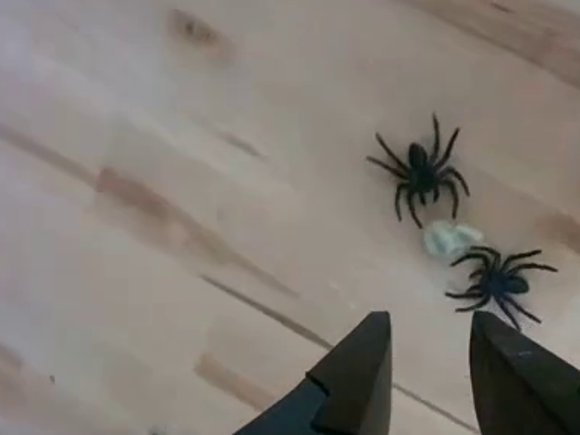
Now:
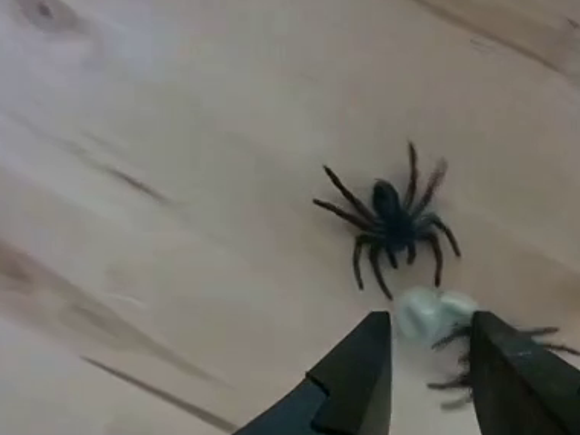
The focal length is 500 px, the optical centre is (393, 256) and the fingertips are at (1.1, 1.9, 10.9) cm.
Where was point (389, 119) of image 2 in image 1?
[421, 100]
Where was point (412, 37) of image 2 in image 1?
[439, 43]
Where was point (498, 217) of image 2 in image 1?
[497, 168]
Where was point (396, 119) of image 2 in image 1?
[425, 100]
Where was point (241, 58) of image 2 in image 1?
[322, 59]
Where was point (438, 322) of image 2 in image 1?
[454, 243]
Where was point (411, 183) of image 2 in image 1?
[435, 145]
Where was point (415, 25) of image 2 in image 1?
[441, 34]
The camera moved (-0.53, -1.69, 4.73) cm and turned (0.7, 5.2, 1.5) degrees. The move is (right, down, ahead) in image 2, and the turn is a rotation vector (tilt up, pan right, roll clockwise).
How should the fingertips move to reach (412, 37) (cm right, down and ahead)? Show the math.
Same point in image 1: (439, 43)
Lens distortion: small
Corrected for the turn = (439, 43) rotated by (-0.7, -5.2, -1.5) degrees = (388, 50)
Parallax in x = 388 - 412 = -24 px
Pixels from centre = 388 - 393 = -5 px
Depth = (focal length × move right - pixels from centre × move ahead) / parallax = (500 × (-0.53) - (-5) × 4.73) / (-24) = (-265 - (-23.65)) / (-24) = -241.35 / (-24) = 10.1 cm
Right of the camera = (x - centre x) × depth / focal length = (412 - 393) × 10.1 / 500 = 0.4 cm
Down from the camera = (y - centre y) × depth / focal length = (37 - 256) × 10.1 / 500 = -4.4 cm
From the fingertips = (right, down, depth) - fingertips = (0.4, -4.4, 10.1) - (1.1, 1.9, 10.9) = (-0.7, -6.3, -0.8) cm
Between the fingers? no
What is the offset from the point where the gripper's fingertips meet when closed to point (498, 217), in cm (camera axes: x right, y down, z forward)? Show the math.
Same point in image 1: (497, 168)
Lens distortion: small
Corrected for the turn = (497, 168) rotated by (-0.7, -5.2, -1.5) degrees = (448, 173)
Parallax in x = 448 - 498 = -50 px
Pixels from centre = 448 - 393 = 55 px
Depth = (focal length × move right - pixels from centre × move ahead) / parallax = (500 × (-0.53) - 55 × 4.73) / (-50) = (-265 - 260.15) / (-50) = -525.15 / (-50) = 10.5 cm
Right of the camera = (x - centre x) × depth / focal length = (498 - 393) × 10.5 / 500 = 2.2 cm
Down from the camera = (y - centre y) × depth / focal length = (217 - 256) × 10.5 / 500 = -0.8 cm
From the fingertips = (right, down, depth) - fingertips = (2.2, -0.8, 10.5) - (1.1, 1.9, 10.9) = (1.1, -2.7, -0.4) cm
Between the fingers? no
